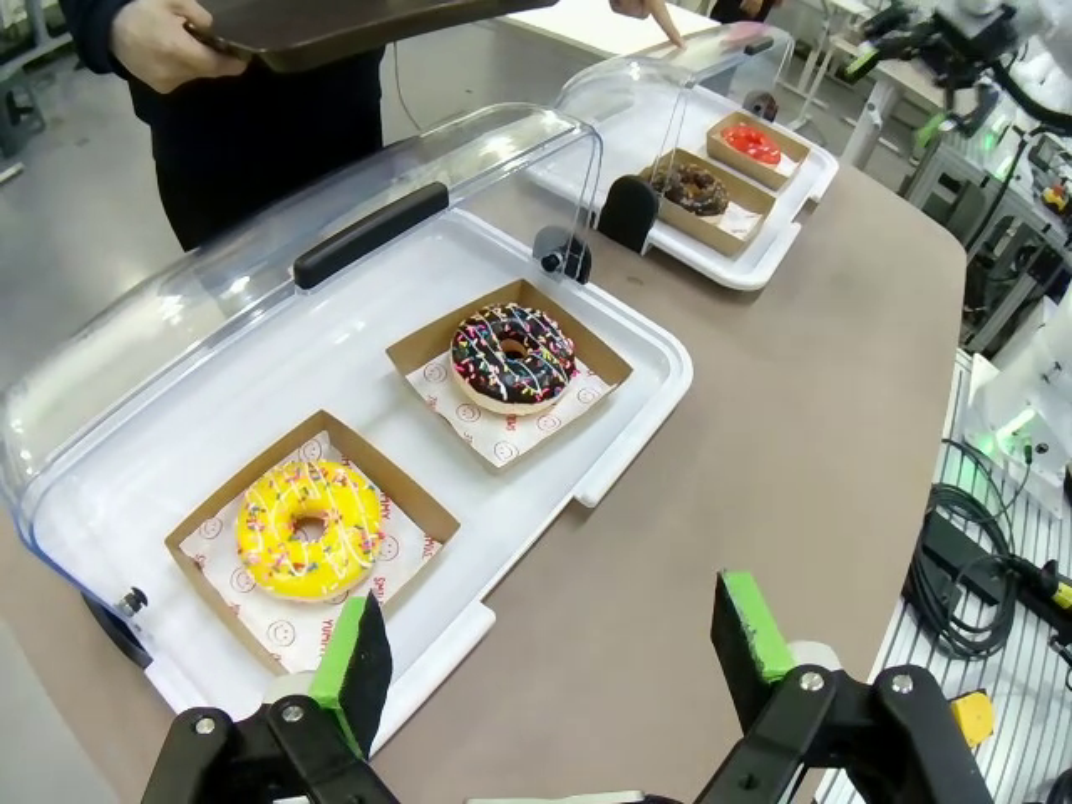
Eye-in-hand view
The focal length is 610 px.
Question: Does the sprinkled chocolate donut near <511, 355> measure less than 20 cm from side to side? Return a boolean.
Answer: true

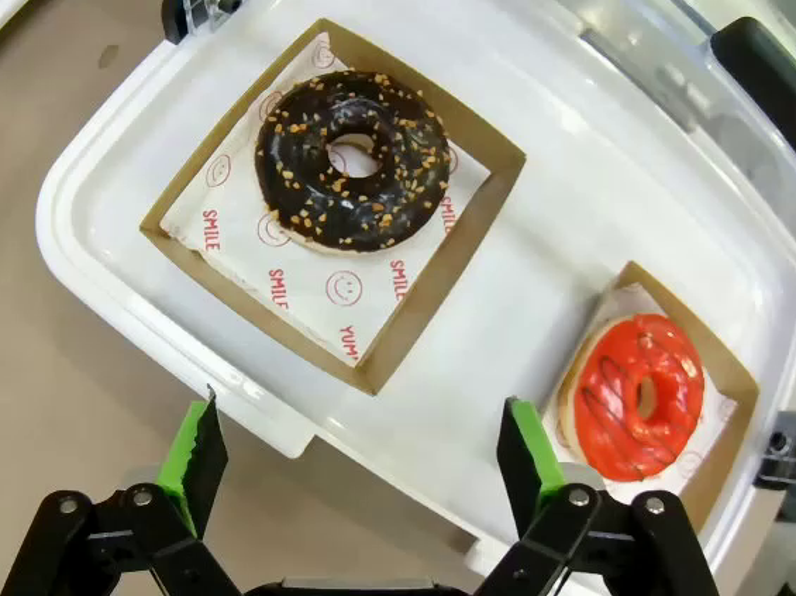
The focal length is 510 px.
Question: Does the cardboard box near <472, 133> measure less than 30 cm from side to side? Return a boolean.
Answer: true

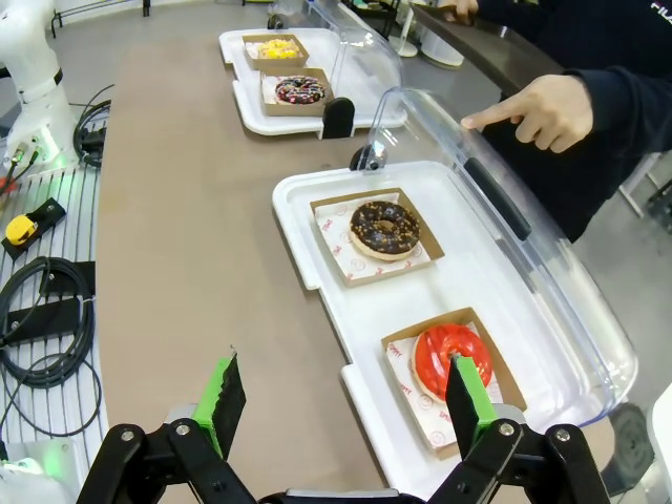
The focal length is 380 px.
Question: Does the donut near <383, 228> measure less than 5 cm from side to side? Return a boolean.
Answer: false

